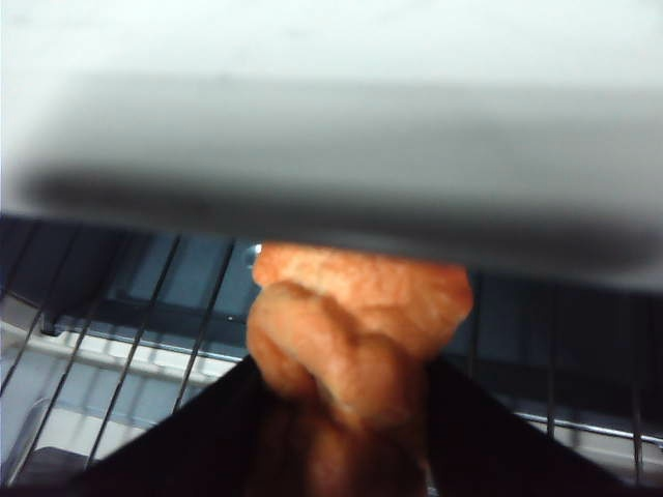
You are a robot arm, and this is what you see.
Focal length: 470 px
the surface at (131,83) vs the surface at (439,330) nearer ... the surface at (131,83)
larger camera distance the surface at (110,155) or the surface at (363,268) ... the surface at (363,268)
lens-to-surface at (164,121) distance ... 7.0 cm
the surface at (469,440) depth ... 8.2 cm
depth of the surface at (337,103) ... 6.5 cm
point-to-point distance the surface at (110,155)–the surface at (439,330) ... 6.7 cm
